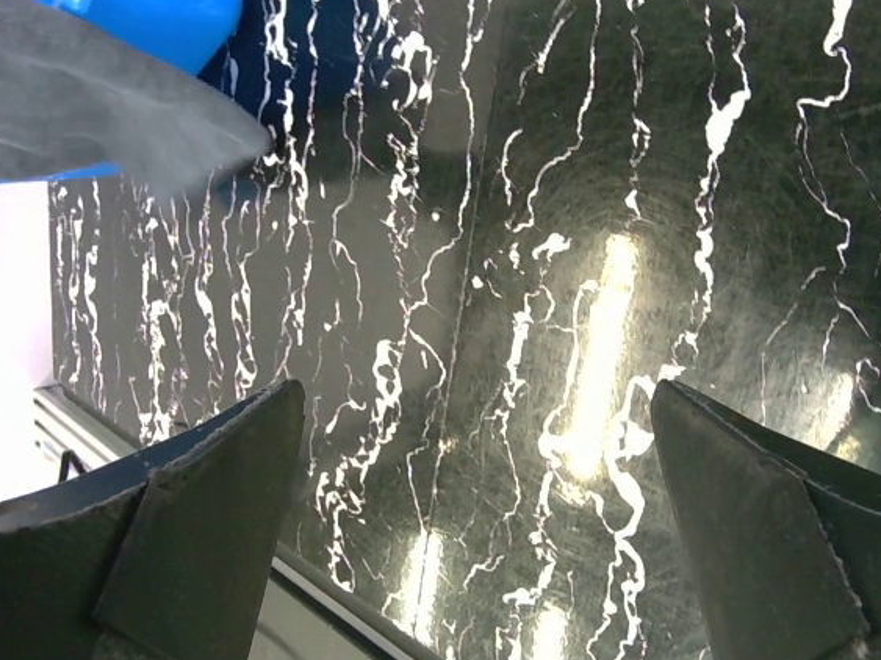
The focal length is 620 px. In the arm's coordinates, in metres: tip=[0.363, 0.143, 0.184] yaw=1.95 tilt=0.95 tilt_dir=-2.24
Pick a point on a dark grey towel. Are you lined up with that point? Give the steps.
Dark grey towel: pixel (36, 49)
Going straight down, the gripper lands at: (688, 328)
Gap right in the image ≈ -0.299 m
Gap up in the image ≈ 0.147 m
Image right, in the arm's axes = (cos(yaw), sin(yaw)) = (cos(1.95), sin(1.95)) = (-0.370, 0.929)
Image up, in the arm's axes = (-sin(yaw), cos(yaw)) = (-0.929, -0.370)
Move = gap right · image right + gap up · image up = -0.299 · (-0.370, 0.929) + 0.147 · (-0.929, -0.370) = (-0.026, -0.332) m
Target = tip + move = (0.363, 0.143) + (-0.026, -0.332) = (0.337, -0.189) m
Distance to move = √((-0.026)² + (-0.332)²) = 0.333 m
Lined up (within 0.02 m)? 0.333 ≥ 0.02, so no
